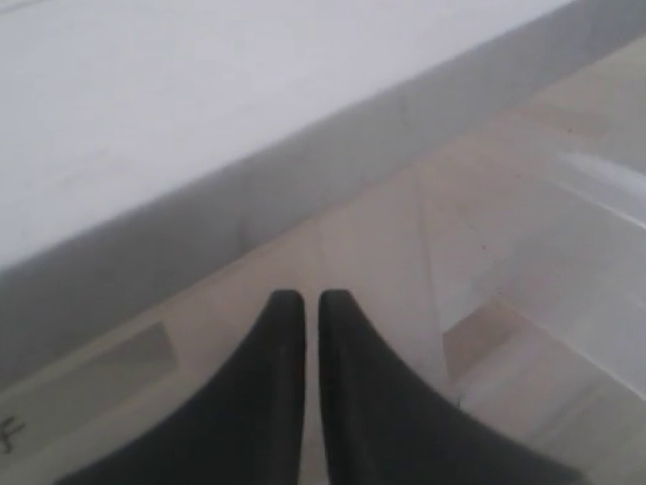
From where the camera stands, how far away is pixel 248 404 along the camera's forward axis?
7.7cm

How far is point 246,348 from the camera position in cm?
9.1

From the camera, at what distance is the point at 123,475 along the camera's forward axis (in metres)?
0.061

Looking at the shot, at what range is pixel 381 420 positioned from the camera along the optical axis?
7.1cm

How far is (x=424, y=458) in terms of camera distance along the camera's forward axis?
6.1 cm

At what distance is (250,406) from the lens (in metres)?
0.076

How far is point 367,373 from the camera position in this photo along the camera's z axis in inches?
3.28
